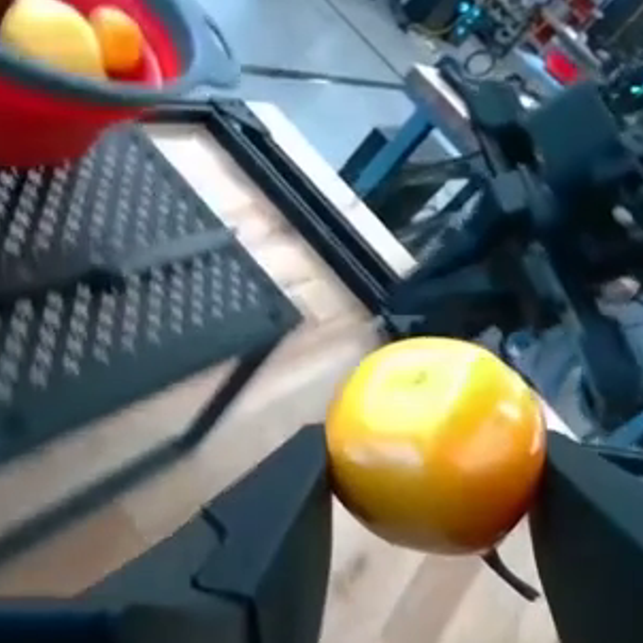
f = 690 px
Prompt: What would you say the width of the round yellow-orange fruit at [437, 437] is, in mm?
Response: 30 mm

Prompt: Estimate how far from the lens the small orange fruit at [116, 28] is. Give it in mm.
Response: 362 mm

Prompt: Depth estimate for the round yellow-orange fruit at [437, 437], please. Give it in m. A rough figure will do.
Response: 0.09 m

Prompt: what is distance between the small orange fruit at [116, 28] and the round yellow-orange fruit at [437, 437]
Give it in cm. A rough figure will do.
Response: 36 cm

